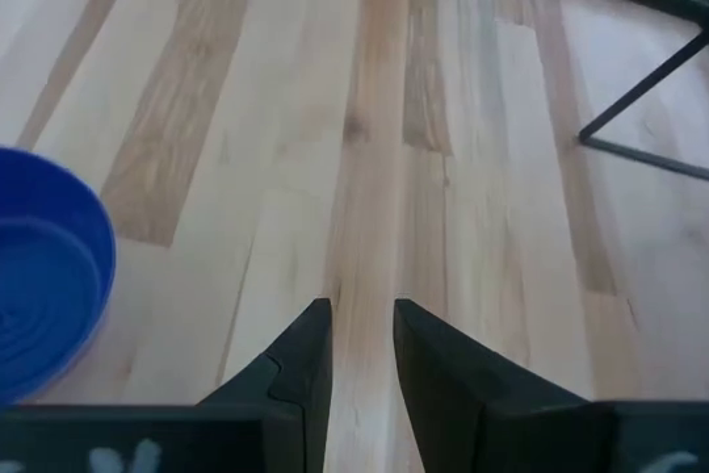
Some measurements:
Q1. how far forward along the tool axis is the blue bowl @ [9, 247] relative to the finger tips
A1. Roughly 9.8 cm.

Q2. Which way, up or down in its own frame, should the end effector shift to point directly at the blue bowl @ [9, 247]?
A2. Move the gripper down.

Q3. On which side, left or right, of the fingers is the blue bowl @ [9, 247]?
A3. Going by the photo, left.

